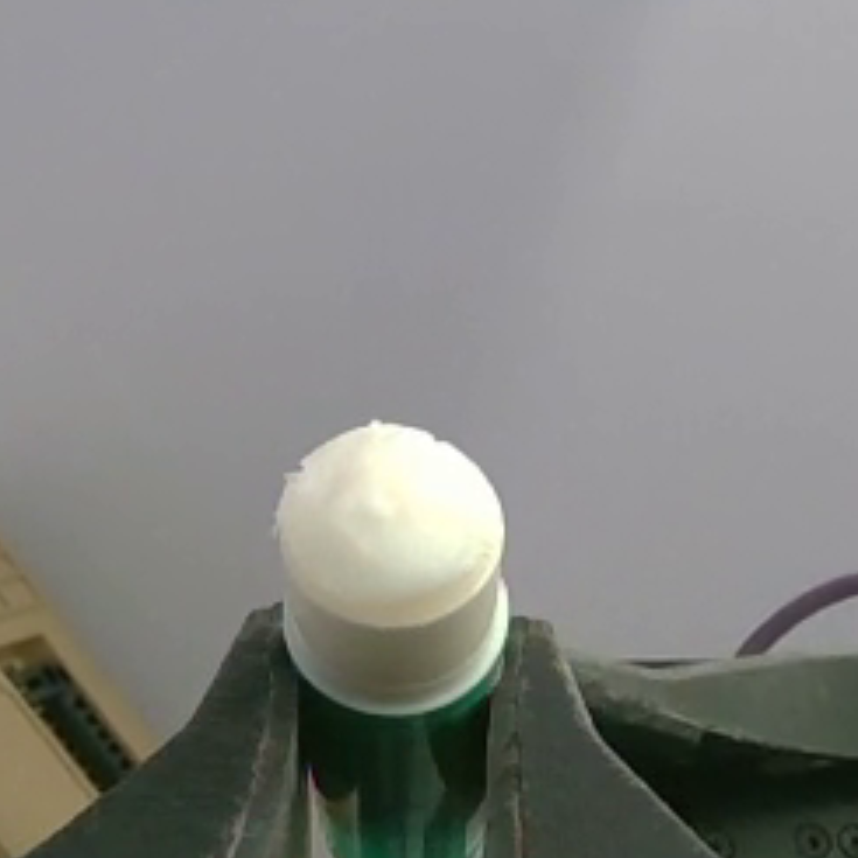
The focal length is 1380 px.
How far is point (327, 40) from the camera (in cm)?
82.8
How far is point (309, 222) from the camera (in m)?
0.830
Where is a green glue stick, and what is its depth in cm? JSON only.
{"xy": [390, 523], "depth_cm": 10.8}
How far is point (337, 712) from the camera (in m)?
0.112
